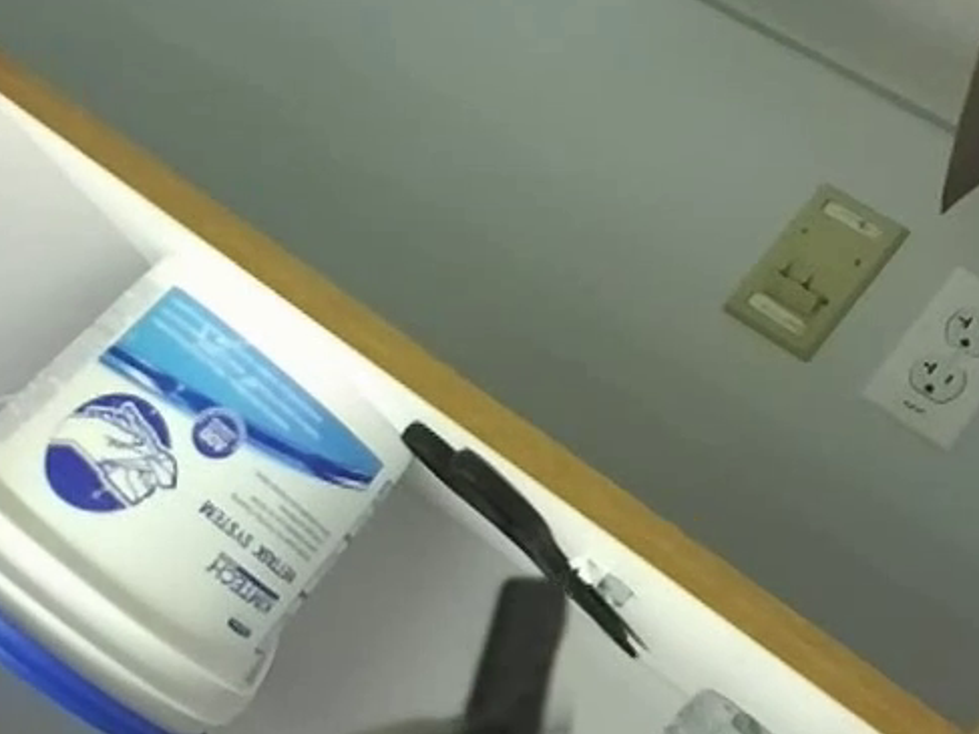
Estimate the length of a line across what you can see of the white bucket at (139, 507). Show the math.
Physical size ≈ 16.2 cm
Edge pixels: (22, 392), (300, 601)
Size in the image = √((300 − 22)² + (601 − 392)²) = 348 px
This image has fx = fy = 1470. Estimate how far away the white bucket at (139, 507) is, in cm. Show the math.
Depth = focal length × physical size / size in the image = 1470 × 16.2 / 348 = 68.4 cm
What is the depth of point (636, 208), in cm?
101.9
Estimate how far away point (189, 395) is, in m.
0.680
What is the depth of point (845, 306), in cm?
96.1
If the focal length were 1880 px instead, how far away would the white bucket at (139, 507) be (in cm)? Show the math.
Depth = focal length × physical size / size in the image = 1880 × 16.2 / 348 = 87.5 cm
